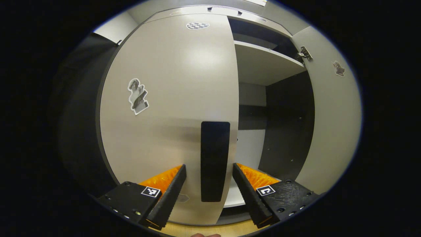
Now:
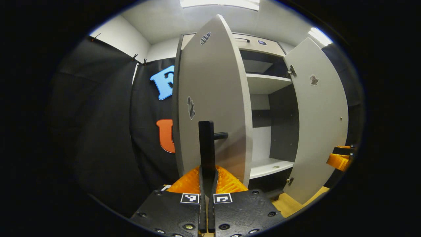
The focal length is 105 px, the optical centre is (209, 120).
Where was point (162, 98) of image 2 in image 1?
hidden
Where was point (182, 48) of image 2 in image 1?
[146, 22]
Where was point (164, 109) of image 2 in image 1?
hidden
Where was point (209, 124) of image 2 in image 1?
moved
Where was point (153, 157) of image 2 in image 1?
hidden
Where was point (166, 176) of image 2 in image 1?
hidden
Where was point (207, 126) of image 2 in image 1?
moved
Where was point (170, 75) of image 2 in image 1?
hidden
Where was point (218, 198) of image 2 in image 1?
on the gripper
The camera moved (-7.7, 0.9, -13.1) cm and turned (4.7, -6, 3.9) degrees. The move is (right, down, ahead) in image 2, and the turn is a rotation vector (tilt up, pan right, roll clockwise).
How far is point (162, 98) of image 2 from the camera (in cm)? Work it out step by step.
Same point in image 1: hidden, so can't triangulate
Estimated depth: about 69.5 cm
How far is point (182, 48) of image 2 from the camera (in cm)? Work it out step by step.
Same point in image 1: (146, 22)
Lens distortion: too large to triangulate
Estimated depth: about 28.2 cm
